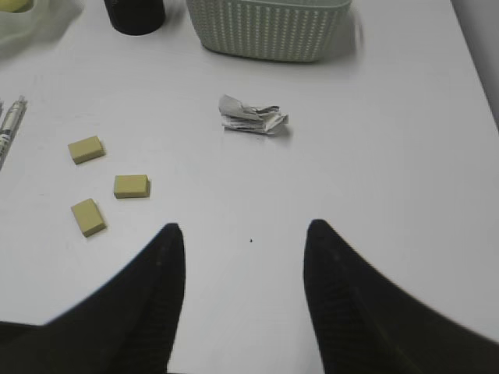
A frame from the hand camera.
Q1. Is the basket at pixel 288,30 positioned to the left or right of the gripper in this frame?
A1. I'd say right.

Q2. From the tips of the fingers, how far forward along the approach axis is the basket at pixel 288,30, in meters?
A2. Looks like 0.368 meters.

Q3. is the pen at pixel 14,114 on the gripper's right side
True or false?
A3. false

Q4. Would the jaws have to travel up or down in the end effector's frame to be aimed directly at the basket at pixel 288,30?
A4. You'd move up.

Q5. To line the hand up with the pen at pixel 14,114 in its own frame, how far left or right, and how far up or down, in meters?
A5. You'd move 0.251 meters to the left and 0.045 meters down.

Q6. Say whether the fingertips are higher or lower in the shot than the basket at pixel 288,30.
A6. In the shot, the fingertips appear lower than the basket at pixel 288,30.

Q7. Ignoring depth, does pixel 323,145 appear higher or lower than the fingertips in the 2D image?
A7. Pixel 323,145 is higher in the 2D image.

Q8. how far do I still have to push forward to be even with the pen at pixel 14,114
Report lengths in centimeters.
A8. About 32.1 centimeters.

